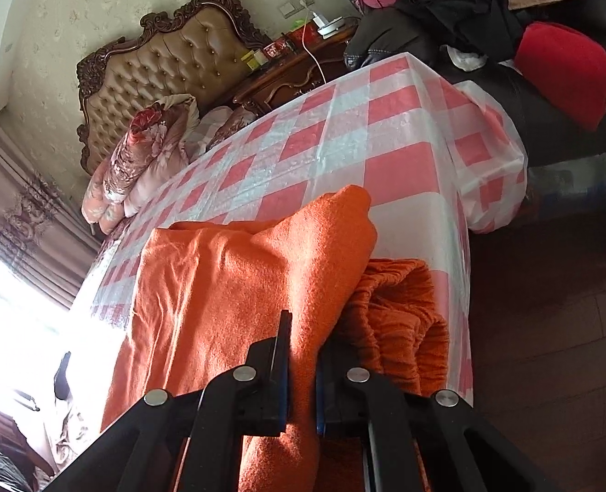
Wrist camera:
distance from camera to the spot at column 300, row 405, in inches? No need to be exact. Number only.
3
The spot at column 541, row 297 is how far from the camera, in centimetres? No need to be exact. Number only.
52
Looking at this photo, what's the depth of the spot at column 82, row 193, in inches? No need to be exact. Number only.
93
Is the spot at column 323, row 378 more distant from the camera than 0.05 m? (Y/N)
Y.
